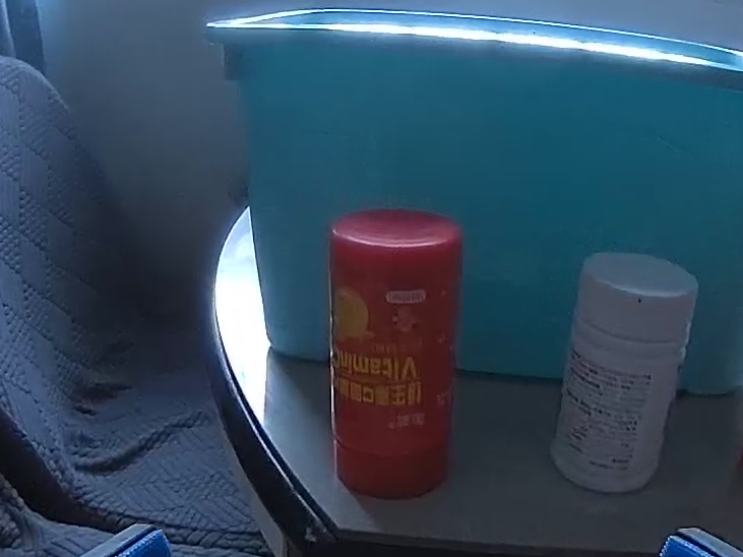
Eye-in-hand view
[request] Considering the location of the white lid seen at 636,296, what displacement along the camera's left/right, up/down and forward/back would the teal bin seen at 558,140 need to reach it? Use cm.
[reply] right 2.0, then down 7.1, then back 4.8
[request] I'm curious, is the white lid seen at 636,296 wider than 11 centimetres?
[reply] No.
